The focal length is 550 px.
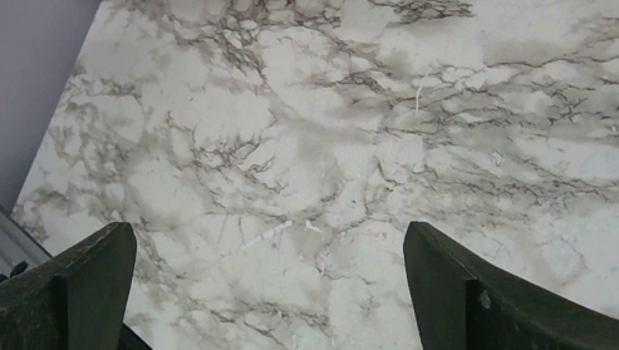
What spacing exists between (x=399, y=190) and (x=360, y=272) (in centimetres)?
7.0

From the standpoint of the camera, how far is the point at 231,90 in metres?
0.55

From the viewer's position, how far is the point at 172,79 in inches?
24.07

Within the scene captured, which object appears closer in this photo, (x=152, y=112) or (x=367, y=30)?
(x=367, y=30)

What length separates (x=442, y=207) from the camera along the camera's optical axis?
0.40m

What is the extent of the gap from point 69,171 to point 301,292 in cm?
40.2

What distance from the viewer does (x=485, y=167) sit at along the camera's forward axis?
384 mm

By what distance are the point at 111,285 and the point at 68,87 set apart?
2.292 feet

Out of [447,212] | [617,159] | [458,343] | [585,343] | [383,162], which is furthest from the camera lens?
[383,162]

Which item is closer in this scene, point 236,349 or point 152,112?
point 236,349

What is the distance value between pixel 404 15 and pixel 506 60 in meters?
0.10

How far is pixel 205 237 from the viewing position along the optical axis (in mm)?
523

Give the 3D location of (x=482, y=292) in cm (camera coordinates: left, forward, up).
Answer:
(-2.9, 9.4, -2.0)

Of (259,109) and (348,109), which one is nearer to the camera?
(348,109)

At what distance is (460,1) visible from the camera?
16.84 inches

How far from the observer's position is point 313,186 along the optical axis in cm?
46.4

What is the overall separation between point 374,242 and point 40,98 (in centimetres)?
58.9

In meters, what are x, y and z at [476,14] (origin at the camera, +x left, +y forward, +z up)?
(-0.127, 0.416, 0.123)

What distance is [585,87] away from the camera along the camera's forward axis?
0.36 meters

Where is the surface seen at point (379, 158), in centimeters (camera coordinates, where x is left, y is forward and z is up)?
(-5.5, 43.4, 1.3)

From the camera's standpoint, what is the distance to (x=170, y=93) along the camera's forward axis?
1.999 ft

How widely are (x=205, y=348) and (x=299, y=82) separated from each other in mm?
256

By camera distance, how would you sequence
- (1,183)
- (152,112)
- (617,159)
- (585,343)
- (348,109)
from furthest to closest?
(1,183)
(152,112)
(348,109)
(617,159)
(585,343)
